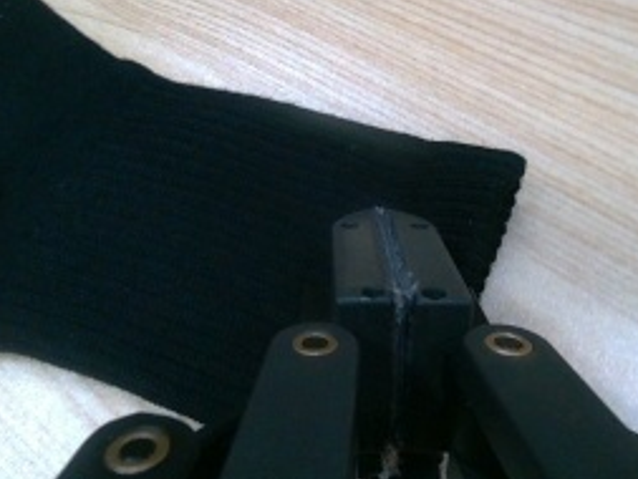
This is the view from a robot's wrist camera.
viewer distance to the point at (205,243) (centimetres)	10.2
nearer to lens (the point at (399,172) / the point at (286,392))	point at (286,392)
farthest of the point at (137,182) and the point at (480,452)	point at (137,182)
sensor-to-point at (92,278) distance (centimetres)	10.0
